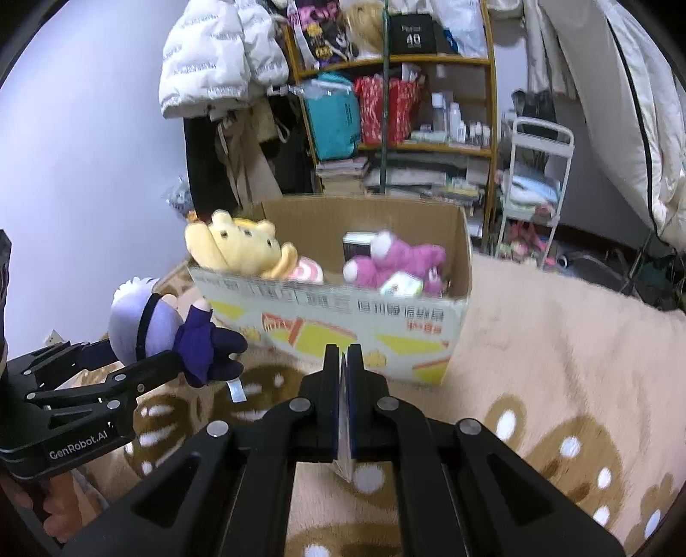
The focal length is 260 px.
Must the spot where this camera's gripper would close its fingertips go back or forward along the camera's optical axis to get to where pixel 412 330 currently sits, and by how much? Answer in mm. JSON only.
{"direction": "forward", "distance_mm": 44}

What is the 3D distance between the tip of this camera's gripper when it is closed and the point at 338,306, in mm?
56

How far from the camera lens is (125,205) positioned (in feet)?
2.69

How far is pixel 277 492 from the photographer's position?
4.2 cm

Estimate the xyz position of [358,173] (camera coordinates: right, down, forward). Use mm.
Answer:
(61, -417, 935)

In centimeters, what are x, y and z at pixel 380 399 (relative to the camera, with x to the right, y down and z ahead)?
(1.2, 3.7, 7.8)

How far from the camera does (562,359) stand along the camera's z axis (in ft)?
0.67

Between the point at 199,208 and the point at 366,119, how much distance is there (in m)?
0.76

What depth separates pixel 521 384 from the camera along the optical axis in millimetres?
201

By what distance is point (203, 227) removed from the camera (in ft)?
0.70

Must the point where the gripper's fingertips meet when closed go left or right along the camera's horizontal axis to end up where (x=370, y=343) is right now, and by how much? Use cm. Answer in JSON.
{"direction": "right", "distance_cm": 2.1}

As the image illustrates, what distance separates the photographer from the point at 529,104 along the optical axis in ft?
1.47

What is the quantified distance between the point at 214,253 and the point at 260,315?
0.07 meters

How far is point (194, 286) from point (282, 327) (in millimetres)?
260

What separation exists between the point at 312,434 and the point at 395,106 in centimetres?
92.6

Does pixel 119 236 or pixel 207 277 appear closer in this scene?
pixel 207 277

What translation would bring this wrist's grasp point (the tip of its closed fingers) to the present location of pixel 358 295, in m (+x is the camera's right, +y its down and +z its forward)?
(0.009, -0.029, 0.038)

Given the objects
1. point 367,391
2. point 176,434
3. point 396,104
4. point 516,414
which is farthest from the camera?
point 396,104

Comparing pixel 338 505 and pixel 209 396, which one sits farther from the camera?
pixel 209 396

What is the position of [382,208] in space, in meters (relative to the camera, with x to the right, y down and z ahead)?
(0.044, -0.083, 0.276)

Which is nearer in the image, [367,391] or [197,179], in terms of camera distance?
[367,391]

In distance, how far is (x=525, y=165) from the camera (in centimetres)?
69.8

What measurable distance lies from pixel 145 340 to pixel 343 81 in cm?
94.4

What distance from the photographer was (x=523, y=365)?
21.4 centimetres

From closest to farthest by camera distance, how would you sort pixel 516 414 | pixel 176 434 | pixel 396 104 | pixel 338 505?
pixel 338 505, pixel 516 414, pixel 176 434, pixel 396 104

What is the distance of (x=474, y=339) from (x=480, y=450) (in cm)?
22.7

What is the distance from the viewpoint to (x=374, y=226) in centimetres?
29.2
